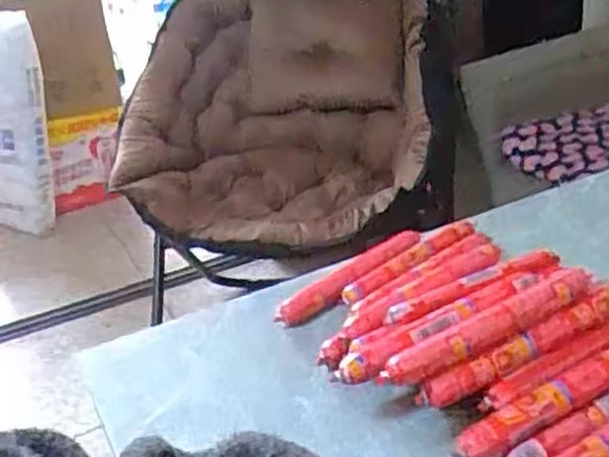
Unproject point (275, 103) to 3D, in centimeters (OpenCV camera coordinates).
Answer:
(-6.3, -27.0, 165.9)

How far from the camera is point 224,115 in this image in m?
1.666

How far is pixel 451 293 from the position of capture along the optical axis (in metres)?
0.525

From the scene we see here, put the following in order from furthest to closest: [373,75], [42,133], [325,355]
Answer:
[42,133] > [373,75] > [325,355]

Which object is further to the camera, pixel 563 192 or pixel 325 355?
pixel 563 192

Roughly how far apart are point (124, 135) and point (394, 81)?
0.563m

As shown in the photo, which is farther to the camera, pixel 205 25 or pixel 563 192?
pixel 205 25

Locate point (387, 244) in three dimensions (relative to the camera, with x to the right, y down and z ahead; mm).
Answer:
(70, 14, 657)

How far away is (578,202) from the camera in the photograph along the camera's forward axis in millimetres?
694

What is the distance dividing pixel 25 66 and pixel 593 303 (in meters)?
1.962

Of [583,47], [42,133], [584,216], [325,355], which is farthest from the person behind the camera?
[42,133]

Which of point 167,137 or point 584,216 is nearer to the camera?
point 584,216

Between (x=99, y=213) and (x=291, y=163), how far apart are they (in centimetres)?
118.7

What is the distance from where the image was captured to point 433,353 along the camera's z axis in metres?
0.456

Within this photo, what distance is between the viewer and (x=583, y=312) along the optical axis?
0.489 meters

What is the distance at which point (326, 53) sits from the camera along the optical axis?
1.608 meters

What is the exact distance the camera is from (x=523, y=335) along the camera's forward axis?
471 mm

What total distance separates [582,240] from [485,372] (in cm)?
23.5

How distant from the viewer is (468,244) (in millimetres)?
623

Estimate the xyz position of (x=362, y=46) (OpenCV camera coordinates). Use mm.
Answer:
(120, -378, 1602)

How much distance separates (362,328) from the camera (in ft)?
1.742

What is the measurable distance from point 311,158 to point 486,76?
0.387 meters

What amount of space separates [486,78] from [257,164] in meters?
0.508
